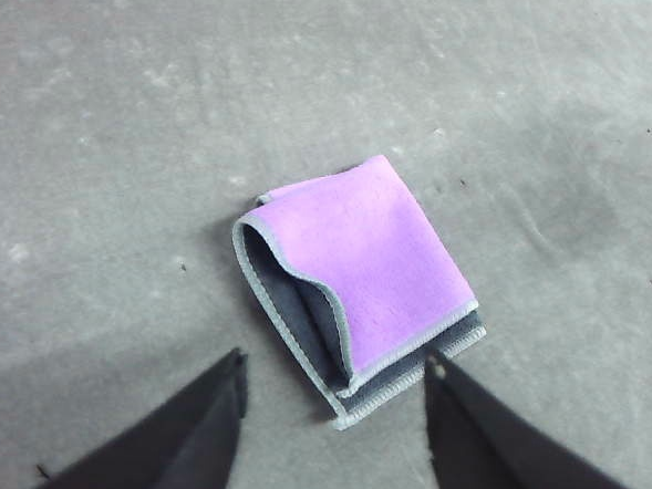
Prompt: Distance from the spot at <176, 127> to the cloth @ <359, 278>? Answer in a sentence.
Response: Going straight from the cloth @ <359, 278> to the spot at <176, 127> covers 15.6 cm.

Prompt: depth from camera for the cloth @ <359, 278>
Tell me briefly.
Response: The cloth @ <359, 278> lies at roughly 27.8 cm from the camera.

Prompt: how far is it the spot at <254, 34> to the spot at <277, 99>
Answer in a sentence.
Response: The straight-line distance between the spot at <254, 34> and the spot at <277, 99> is 6.4 cm.

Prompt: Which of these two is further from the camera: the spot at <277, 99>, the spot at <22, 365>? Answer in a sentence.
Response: Of the spot at <277, 99> and the spot at <22, 365>, the one farther from the camera is the spot at <277, 99>.

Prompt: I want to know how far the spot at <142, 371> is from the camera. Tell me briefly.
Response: The depth of the spot at <142, 371> is 25.1 cm.

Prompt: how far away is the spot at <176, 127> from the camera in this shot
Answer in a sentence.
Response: Relative to the camera, the spot at <176, 127> sits at a depth of 32.6 cm.

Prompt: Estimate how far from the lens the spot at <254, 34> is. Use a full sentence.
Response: The distance between the camera and the spot at <254, 34> comes out to 38.9 cm.

